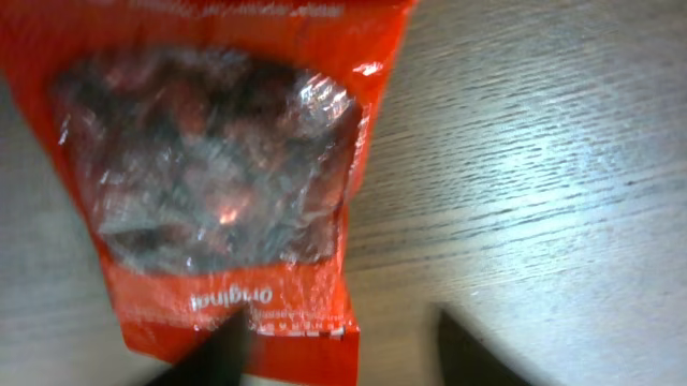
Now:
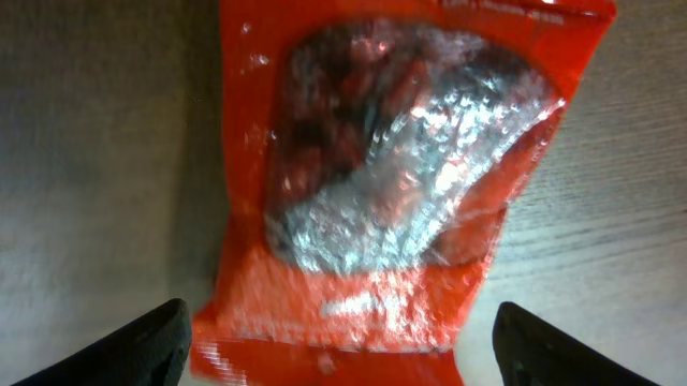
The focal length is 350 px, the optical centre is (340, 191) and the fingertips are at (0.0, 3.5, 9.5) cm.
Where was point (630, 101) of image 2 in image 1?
[518, 69]
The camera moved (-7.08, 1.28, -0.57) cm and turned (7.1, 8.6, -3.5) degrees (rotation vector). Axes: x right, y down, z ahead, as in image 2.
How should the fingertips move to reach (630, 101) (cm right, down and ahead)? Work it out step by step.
Same point in image 1: (518, 69)
Lens distortion: small
Without the rotation = (518, 69) rotated by (-7.1, -8.6, 3.5) degrees = (457, 130)
Parallax in x = 457 - 630 = -173 px
Pixels from centre = 457 - 340 = 117 px
Depth = (focal length * move right - pixels from centre * move ahead) / parallax = (350 * (-7.08) - 117 * (-0.57)) / (-173) = (-2478 - (-66.69)) / (-173) = -2411.31 / (-173) = 13.9 cm
Right of the camera: about 11.7 cm
Down from the camera: about -3.6 cm
Offset = (right, down, depth) - fingertips = (11.7, -3.6, 13.9) - (0.0, 3.5, 9.5) = (11.7, -7.1, 4.4) cm
Is that point where the fingertips would close? no
